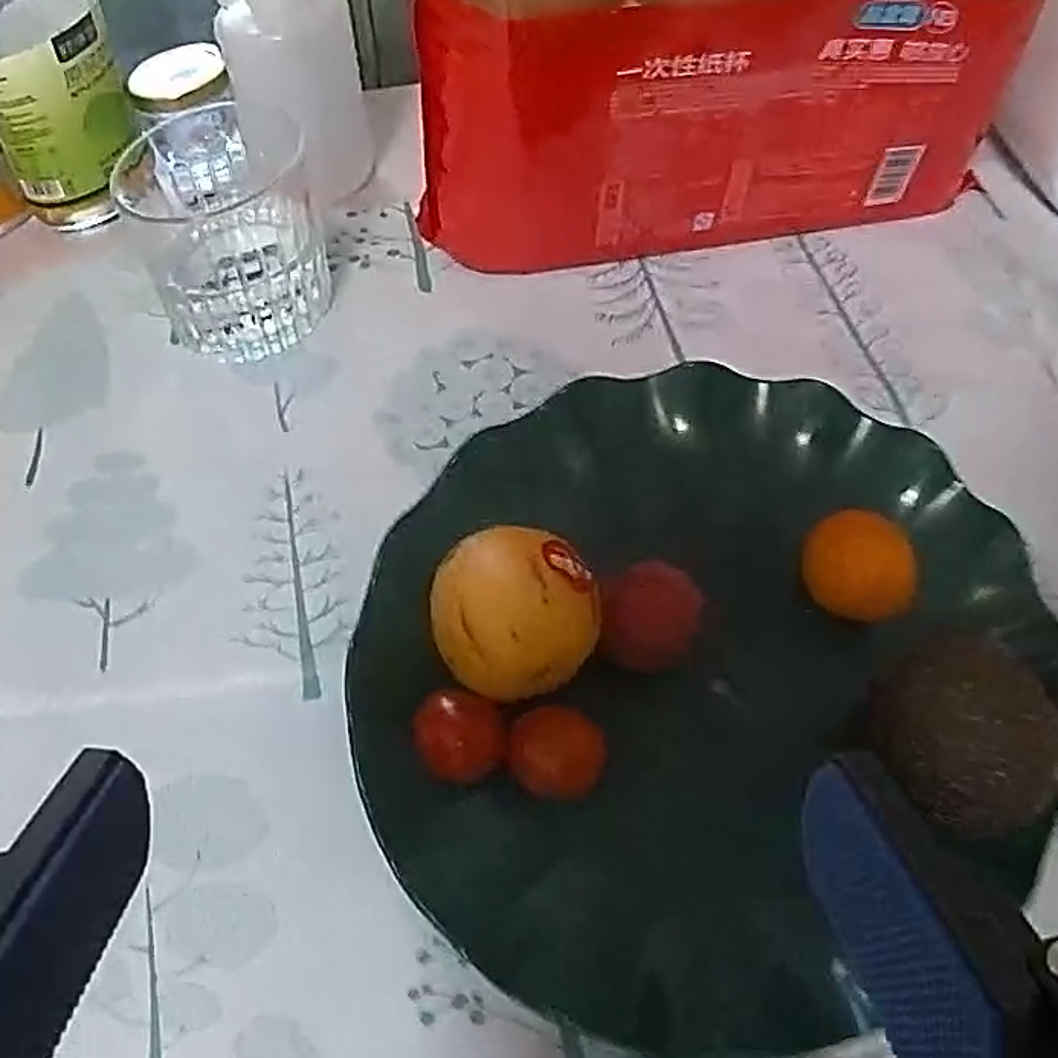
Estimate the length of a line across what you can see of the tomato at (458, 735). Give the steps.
Actual span ≈ 2.8 cm
Edges: (458, 689), (458, 782)
Span in the image = 782 − 689 = 93 px
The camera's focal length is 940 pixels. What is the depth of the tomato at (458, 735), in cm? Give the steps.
Depth = focal length × actual span ÷ span in the image = 940 × 2.8 ÷ 93 = 28.3 cm
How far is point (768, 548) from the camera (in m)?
0.322
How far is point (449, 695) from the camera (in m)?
0.280
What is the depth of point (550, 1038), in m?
0.246
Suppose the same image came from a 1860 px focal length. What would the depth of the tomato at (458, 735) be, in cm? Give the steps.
Depth = focal length × actual span ÷ span in the image = 1860 × 2.8 ÷ 93 = 56.0 cm
